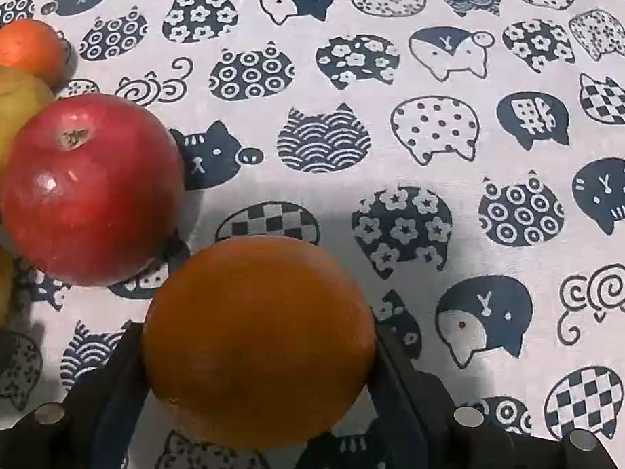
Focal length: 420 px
Tallying items from right to left across the image, does the red apple get tallied before the large orange at pixel (x=259, y=333)?
No
Would a gripper starting at the right edge of the image have more or less risk of hitting the red apple than one at the left edge?
Less
With y measured upward from the image's bottom edge, is the y of the large orange at pixel (x=259, y=333) less than the y of the red apple?
Yes
